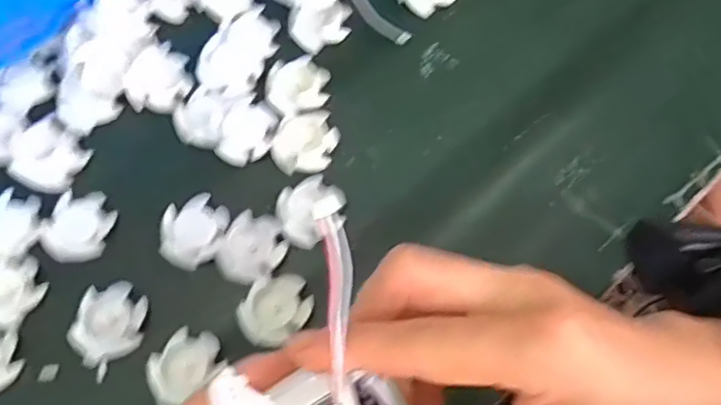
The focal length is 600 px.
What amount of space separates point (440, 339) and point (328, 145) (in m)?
0.225

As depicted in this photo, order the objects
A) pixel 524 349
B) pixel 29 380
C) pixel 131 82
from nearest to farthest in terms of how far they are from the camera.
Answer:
pixel 524 349 < pixel 29 380 < pixel 131 82

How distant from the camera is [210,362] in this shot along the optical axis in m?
0.343

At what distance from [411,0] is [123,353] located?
0.305 m

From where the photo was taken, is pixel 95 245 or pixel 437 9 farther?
pixel 437 9

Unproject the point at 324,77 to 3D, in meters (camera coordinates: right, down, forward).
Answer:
(-0.024, -0.085, 0.411)

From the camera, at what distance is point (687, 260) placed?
25.3cm

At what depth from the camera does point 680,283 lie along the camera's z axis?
0.261 m

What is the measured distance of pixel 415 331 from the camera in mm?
195

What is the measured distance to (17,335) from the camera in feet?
1.187

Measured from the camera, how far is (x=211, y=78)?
414 mm

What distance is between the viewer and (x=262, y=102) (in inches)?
15.75

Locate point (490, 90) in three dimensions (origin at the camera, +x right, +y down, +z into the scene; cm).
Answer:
(8.8, -7.6, 40.6)

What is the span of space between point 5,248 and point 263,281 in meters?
0.164

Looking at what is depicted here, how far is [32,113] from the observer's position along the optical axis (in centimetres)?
41.8

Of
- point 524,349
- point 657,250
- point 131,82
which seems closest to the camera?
point 524,349

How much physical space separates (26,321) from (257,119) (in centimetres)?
18.7

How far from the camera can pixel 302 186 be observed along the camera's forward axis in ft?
1.252

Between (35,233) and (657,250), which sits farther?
(35,233)

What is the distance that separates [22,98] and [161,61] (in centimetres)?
9.7

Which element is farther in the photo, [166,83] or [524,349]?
[166,83]

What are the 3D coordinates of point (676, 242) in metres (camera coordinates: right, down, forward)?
(0.136, 0.017, 0.257)

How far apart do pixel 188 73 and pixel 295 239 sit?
0.141 metres
